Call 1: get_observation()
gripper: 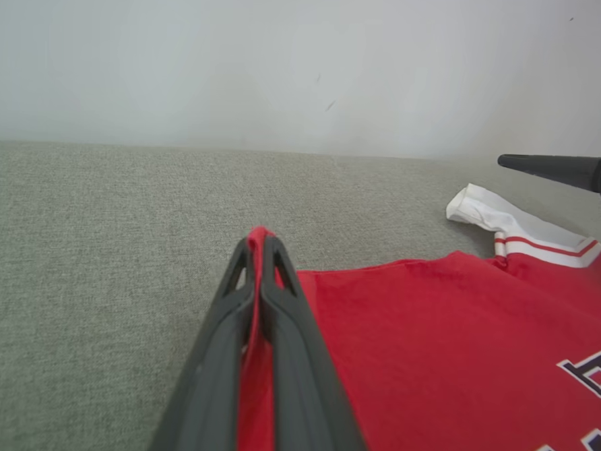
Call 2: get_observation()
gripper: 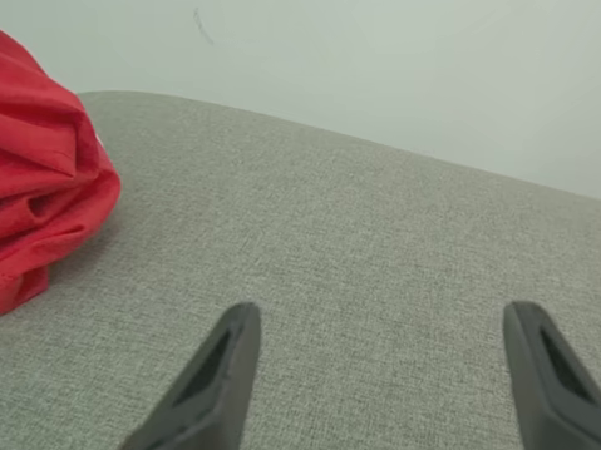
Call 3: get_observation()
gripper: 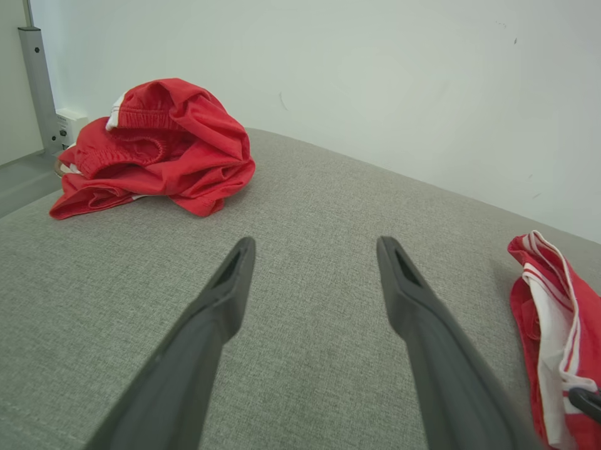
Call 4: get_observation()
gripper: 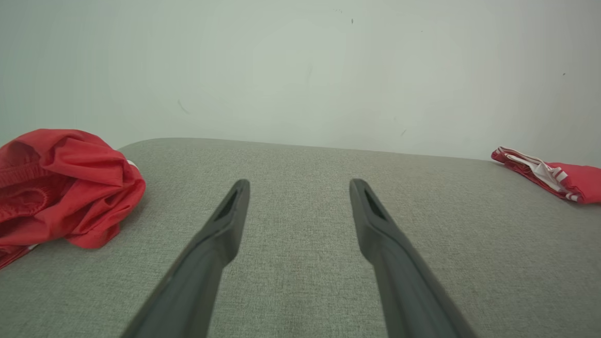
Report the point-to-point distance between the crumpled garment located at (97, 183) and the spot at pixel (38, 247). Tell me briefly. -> roughly 3.3 inches
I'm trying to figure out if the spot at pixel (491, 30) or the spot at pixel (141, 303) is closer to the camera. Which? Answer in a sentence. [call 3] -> It looks like the spot at pixel (141, 303) is nearer.
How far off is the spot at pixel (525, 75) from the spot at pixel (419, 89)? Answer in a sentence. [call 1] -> That's roughly 8.6 inches.
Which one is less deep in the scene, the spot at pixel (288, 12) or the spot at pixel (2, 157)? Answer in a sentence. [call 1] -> The spot at pixel (2, 157) is in front.
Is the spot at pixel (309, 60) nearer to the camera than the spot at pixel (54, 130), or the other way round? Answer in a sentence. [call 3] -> The closer one is the spot at pixel (309, 60).
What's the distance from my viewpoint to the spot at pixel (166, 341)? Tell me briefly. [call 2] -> 9.4 inches from the camera.
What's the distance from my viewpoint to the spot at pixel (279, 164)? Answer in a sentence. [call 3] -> It's roughly 15.0 inches from the lens.
